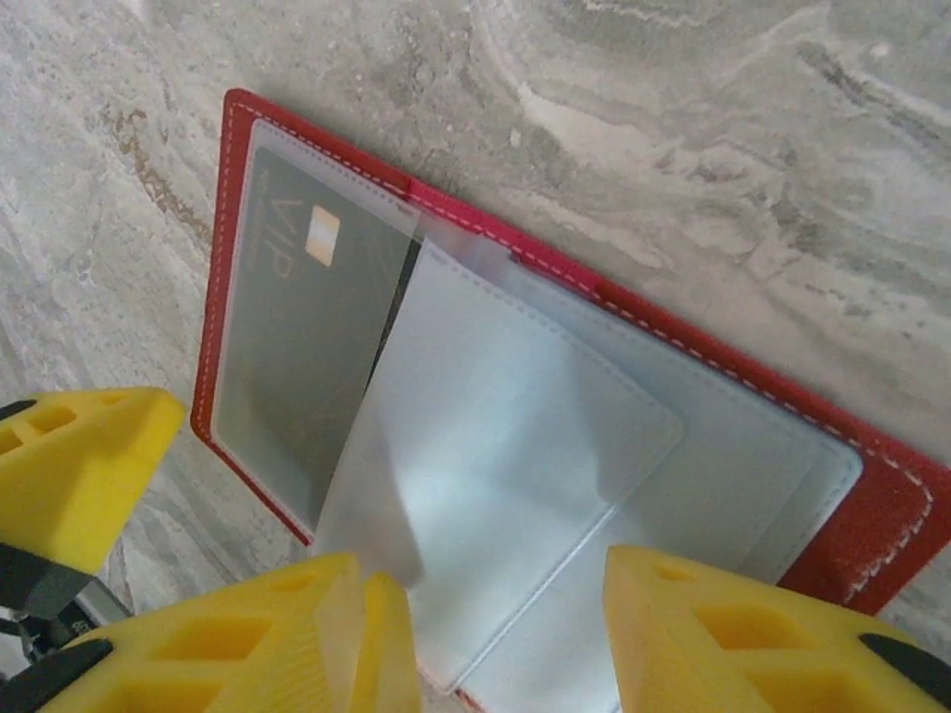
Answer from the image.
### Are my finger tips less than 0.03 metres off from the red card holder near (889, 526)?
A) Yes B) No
B

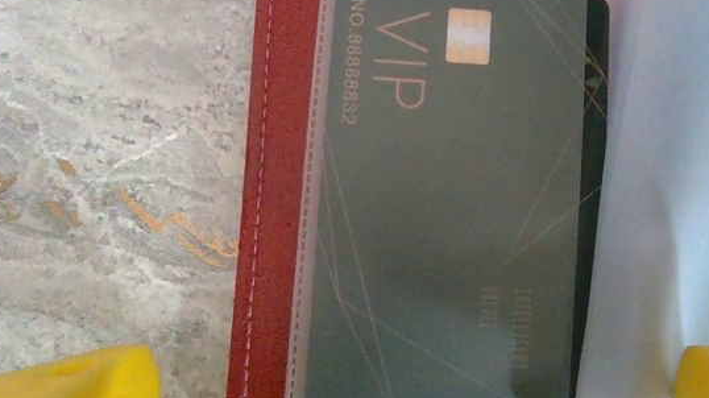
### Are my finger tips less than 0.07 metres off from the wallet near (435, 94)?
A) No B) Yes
B

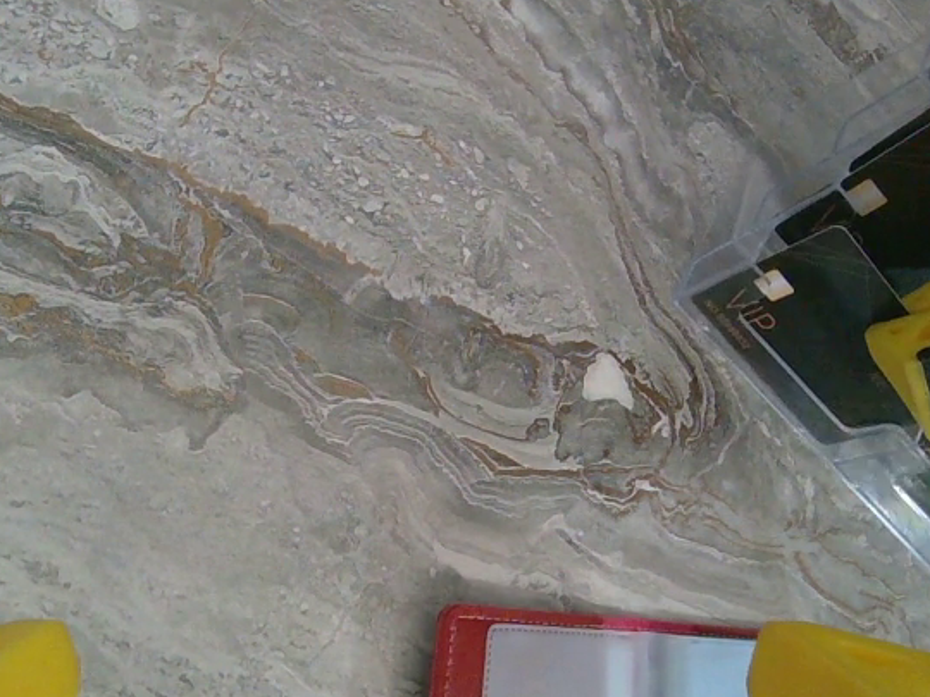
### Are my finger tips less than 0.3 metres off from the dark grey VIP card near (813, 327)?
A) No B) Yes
B

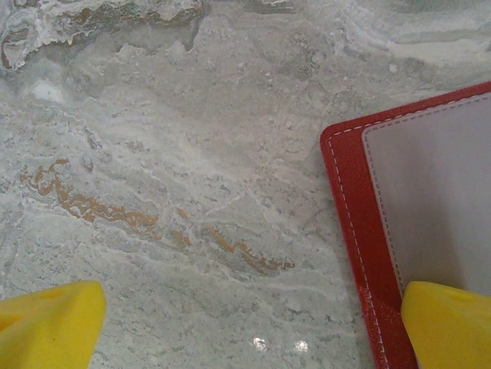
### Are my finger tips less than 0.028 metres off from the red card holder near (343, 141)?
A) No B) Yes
A

